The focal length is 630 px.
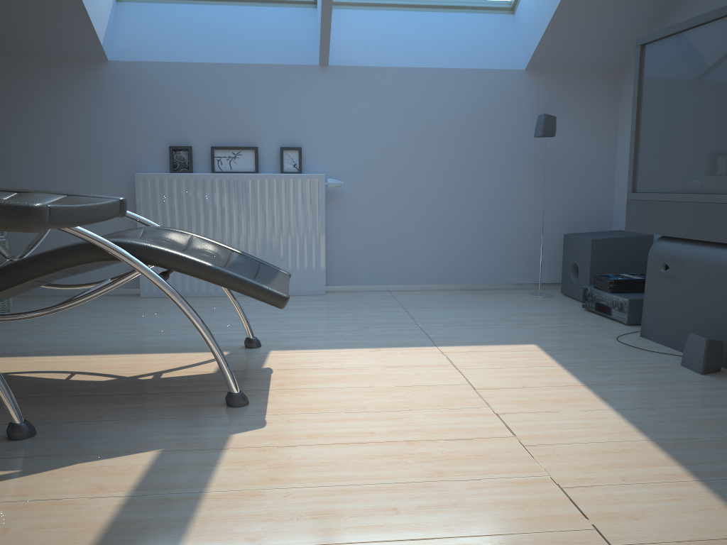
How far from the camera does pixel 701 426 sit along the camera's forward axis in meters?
1.92

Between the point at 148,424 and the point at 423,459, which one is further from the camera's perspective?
the point at 148,424

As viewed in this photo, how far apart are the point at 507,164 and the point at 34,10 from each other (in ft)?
9.98

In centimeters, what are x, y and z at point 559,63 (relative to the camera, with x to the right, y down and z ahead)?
(131, -140, 421)

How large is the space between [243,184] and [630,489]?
309 cm

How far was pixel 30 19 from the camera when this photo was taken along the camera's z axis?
11.9 ft

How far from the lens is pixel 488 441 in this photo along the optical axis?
180 cm

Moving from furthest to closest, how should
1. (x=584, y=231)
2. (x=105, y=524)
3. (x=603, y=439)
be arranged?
(x=584, y=231) > (x=603, y=439) > (x=105, y=524)

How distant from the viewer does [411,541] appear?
4.23 ft

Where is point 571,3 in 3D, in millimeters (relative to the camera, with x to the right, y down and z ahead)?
(1222, -1580, 3693)

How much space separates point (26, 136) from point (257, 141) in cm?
144

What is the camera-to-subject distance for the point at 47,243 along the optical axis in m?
4.08

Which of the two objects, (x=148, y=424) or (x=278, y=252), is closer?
(x=148, y=424)

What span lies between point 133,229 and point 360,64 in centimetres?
213

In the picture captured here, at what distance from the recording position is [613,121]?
14.3ft

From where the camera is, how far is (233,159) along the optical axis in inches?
161

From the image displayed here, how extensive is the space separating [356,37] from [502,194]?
1451 mm

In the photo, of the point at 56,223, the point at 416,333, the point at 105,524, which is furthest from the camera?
the point at 416,333

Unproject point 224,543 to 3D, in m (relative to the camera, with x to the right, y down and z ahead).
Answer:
(-0.28, 0.55, 1.28)

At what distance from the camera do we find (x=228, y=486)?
1.53 meters

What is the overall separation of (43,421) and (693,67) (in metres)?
2.89

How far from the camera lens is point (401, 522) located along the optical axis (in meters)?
1.36

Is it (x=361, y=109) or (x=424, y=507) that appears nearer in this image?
(x=424, y=507)
